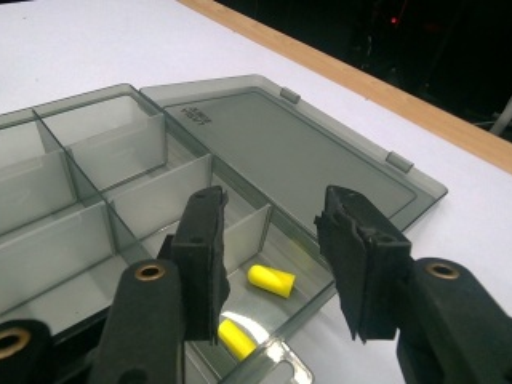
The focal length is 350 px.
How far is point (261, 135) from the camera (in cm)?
28.2
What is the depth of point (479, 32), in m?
1.48
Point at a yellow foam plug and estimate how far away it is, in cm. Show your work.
Position in the image: (274, 280)
Edge pixels: (248, 272), (292, 287)
Size in the image = √((292 - 248)² + (287 - 272)²) = 46 px
Actual size ≈ 2.4 cm
Distance from the camera = focal length × actual size / size in the image = 350 × 2.4 / 46 = 18.3 cm
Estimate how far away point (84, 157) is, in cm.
19.9
